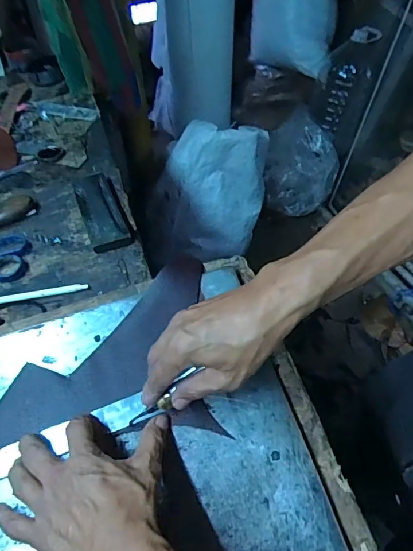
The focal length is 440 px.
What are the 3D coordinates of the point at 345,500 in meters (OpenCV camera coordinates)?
(0.113, 0.184, 0.357)

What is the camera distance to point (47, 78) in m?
0.888

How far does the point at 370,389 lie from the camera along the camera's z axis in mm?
702

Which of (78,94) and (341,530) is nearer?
(341,530)

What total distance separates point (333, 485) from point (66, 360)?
27.7cm

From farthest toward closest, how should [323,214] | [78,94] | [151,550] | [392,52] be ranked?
1. [323,214]
2. [392,52]
3. [78,94]
4. [151,550]

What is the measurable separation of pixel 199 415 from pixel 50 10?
2.523 feet

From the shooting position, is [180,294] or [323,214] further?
[323,214]

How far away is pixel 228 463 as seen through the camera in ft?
1.234

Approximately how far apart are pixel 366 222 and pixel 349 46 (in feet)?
4.570

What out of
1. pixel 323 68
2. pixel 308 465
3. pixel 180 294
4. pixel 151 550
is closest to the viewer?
pixel 151 550

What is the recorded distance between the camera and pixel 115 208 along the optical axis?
61.2cm

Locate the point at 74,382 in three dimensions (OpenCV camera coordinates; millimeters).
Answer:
(-132, 106, 434)

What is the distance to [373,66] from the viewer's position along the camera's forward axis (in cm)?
150.2

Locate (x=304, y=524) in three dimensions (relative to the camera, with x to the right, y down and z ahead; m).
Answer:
(0.077, 0.196, 0.343)

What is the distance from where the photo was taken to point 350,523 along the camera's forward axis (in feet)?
1.137

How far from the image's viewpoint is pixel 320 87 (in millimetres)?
1561

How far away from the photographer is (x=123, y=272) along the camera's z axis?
0.550 metres

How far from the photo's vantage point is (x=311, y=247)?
13.37 inches

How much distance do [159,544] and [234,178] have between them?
974 mm

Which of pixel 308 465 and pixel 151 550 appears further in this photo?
pixel 308 465

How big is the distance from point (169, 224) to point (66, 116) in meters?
0.454

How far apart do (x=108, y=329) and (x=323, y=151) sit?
1329 millimetres
